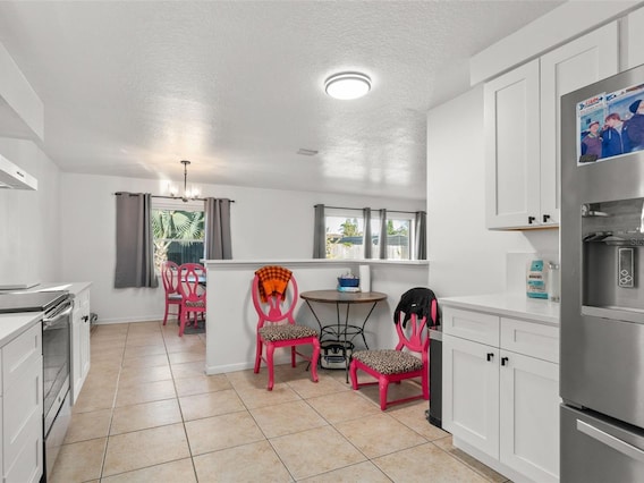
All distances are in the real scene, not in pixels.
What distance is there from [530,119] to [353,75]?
113 cm

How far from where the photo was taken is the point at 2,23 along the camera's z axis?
1.87 m

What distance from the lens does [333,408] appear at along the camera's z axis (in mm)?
2732

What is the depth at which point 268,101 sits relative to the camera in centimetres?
298

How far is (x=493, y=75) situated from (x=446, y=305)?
4.64 ft

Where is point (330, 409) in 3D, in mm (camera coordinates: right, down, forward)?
(60, 1256, 2713)

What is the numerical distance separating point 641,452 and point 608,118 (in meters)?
1.09

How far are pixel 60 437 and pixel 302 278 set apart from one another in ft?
7.58

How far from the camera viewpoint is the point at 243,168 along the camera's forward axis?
17.6 feet

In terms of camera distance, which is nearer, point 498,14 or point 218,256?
point 498,14

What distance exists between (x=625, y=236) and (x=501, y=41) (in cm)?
143

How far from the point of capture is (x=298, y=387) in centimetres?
314

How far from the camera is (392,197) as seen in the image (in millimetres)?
8413

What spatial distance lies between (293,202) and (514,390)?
5.93 m

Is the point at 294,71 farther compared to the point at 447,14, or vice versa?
the point at 294,71

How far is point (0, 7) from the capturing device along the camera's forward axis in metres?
1.74

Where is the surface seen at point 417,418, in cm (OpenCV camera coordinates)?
(67, 125, 259)

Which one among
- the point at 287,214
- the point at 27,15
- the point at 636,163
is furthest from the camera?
the point at 287,214

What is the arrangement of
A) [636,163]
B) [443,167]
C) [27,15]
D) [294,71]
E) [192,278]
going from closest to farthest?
1. [636,163]
2. [27,15]
3. [294,71]
4. [443,167]
5. [192,278]

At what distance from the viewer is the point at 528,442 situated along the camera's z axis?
1.72m

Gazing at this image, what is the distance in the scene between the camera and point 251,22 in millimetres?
1914

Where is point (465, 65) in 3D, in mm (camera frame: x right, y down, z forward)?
(933, -1151, 2411)
